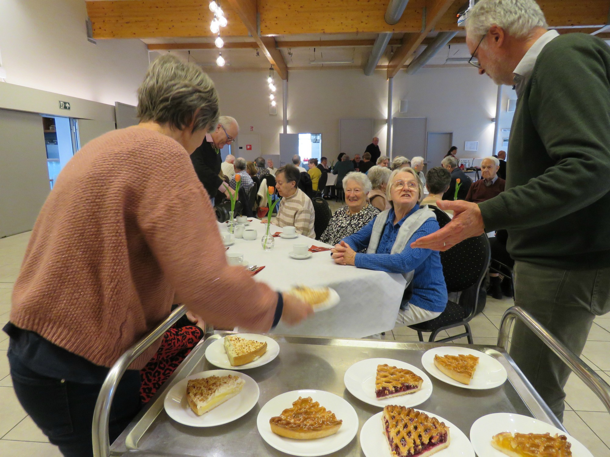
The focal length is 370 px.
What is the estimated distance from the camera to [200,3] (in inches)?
310

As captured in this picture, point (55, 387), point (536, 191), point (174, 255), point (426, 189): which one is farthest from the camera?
point (426, 189)

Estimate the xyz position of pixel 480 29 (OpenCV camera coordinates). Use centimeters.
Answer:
(62, -70, 130)

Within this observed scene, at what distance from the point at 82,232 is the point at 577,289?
1.39 meters

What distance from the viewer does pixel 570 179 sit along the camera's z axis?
97cm

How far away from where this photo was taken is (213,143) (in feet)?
11.2

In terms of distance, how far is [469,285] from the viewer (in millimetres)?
2348

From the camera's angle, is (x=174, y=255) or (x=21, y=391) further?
(x=21, y=391)

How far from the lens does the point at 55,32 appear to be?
7320 mm

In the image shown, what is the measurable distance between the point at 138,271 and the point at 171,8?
8.95 m

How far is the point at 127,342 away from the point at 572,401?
2.62 meters

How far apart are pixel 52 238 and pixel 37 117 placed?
8.04m

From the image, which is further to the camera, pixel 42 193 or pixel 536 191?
pixel 42 193

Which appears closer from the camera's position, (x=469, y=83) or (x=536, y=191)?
(x=536, y=191)

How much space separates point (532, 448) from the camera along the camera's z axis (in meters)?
0.72

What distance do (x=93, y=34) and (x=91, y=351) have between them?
384 inches

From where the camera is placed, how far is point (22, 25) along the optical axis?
21.6ft

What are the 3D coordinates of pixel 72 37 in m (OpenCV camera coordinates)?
(-4.89, -4.01, 7.74)

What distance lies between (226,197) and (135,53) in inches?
338

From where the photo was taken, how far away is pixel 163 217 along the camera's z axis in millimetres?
685

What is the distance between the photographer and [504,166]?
712 centimetres

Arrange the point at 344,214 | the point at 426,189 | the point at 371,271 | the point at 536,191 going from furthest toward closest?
the point at 426,189 → the point at 344,214 → the point at 371,271 → the point at 536,191

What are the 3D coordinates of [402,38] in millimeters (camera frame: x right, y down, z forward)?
(2774, -5413, 10484)
